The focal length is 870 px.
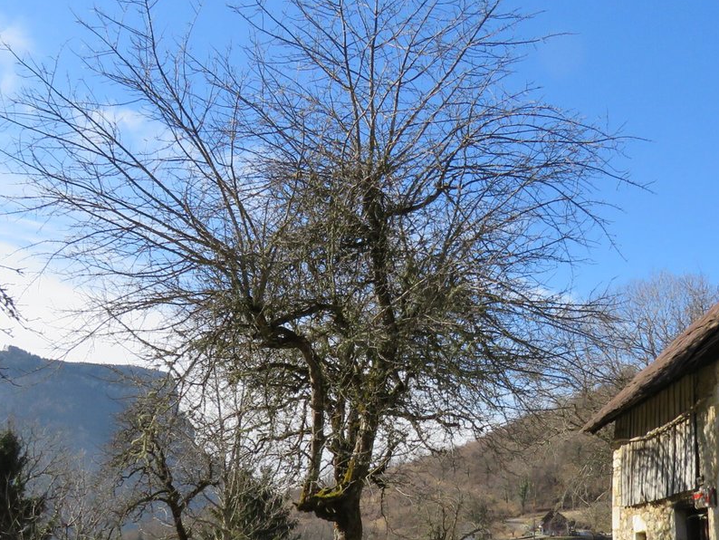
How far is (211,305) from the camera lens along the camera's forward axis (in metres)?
11.7

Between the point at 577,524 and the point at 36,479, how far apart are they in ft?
87.9

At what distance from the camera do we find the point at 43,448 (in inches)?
1583

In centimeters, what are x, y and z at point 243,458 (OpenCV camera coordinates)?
(-179, 297, 1371)

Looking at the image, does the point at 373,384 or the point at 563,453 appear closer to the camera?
the point at 373,384

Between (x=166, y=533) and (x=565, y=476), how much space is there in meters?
17.7

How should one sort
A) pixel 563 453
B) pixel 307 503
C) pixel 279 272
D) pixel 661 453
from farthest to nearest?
pixel 563 453 > pixel 661 453 > pixel 307 503 > pixel 279 272

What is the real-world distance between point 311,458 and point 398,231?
3.55m

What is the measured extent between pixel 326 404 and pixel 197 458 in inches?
265

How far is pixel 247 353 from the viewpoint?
1299 centimetres

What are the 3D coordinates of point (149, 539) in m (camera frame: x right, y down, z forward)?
(-8.82, 11.48, 37.38)

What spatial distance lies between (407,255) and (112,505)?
1312 centimetres

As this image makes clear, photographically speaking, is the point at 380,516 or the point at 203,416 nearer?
the point at 203,416

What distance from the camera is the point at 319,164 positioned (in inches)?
467

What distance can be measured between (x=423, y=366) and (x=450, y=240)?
5.94 ft

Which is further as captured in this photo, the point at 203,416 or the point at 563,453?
the point at 563,453

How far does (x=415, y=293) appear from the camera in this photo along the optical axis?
11.7m

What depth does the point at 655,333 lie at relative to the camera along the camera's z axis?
3474cm

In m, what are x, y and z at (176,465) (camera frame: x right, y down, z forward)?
(-4.47, 4.85, 21.83)

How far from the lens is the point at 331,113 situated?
40.8 feet

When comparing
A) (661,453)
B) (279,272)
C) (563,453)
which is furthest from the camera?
(563,453)

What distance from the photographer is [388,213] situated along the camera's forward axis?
1245 cm

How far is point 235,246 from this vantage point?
11.3m
